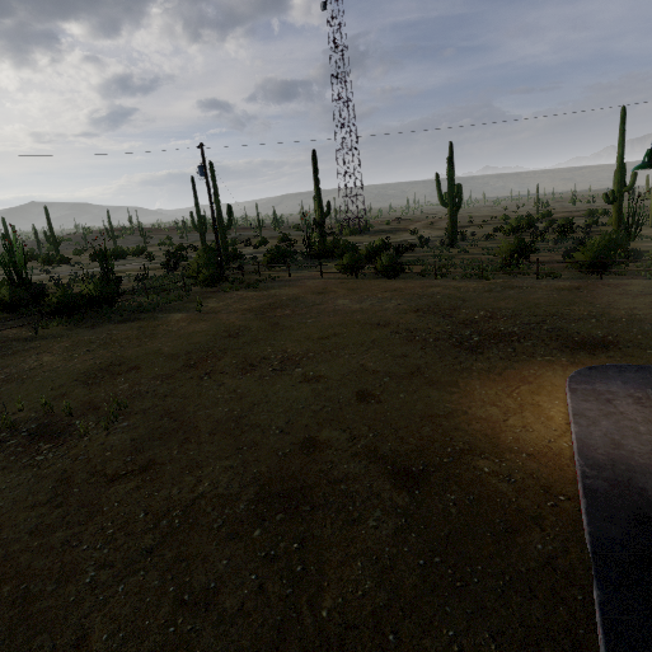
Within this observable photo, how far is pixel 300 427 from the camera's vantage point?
7.61 metres

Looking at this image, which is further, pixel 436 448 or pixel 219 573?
pixel 436 448

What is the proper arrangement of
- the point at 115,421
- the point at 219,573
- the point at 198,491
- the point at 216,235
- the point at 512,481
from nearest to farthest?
the point at 219,573 < the point at 512,481 < the point at 198,491 < the point at 115,421 < the point at 216,235

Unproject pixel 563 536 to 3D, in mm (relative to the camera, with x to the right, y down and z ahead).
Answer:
(2654, 2346, 4571)

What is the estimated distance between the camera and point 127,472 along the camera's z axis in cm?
681

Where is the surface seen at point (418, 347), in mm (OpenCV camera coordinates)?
(2504, 567, 10920)

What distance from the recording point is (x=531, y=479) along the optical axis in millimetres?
5593

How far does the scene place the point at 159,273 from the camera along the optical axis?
3536 cm

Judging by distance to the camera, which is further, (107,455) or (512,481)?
(107,455)

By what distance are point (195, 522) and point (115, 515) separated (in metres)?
1.23

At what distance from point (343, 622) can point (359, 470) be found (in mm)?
2287

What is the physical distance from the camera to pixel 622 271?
18.1 metres

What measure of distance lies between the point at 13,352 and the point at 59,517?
11.7m

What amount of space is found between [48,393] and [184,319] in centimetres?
720

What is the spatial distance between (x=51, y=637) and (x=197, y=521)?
1739mm

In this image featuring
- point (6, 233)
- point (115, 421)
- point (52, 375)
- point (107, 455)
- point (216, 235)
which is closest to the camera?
point (107, 455)

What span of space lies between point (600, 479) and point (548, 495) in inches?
29.4

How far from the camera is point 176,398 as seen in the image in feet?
31.0

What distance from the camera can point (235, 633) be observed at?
3.98 m

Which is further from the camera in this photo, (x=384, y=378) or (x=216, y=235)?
(x=216, y=235)

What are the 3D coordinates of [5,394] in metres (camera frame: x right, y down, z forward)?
(-8.26, 1.75, 10.78)

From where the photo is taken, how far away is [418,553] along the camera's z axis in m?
4.61

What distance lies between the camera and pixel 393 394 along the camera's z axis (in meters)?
8.42
